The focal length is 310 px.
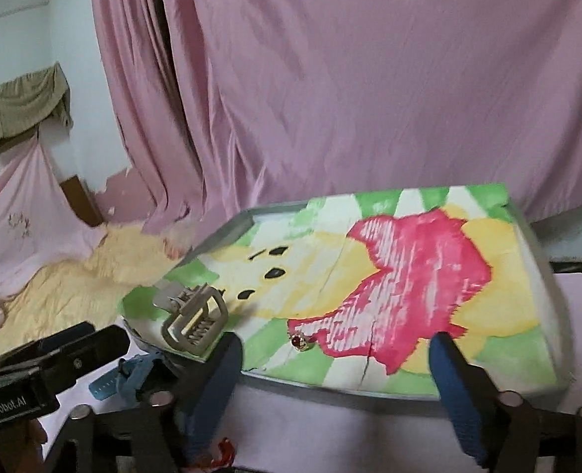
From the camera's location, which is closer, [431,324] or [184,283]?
[431,324]

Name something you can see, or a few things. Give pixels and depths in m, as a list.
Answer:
- tray (380,397): 0.128 m

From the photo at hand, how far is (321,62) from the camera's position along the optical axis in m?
0.841

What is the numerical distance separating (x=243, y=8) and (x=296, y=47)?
25.3 centimetres

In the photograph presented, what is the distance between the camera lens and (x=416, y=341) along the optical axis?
0.188 metres

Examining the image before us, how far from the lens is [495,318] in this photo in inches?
7.00

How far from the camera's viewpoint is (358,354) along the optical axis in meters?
0.193

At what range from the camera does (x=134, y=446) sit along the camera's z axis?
0.174 feet

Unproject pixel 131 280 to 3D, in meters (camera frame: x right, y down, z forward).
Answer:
(-0.717, 0.181, 1.221)

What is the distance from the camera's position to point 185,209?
160.9cm

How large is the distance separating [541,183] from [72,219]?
275.9 cm

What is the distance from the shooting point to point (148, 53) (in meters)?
1.117

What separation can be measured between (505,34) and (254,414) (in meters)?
1.026

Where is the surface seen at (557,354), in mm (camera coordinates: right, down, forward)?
(150, 66, 114)

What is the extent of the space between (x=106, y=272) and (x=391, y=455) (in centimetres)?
168.1

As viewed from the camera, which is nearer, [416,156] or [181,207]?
[416,156]

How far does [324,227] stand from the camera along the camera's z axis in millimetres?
366
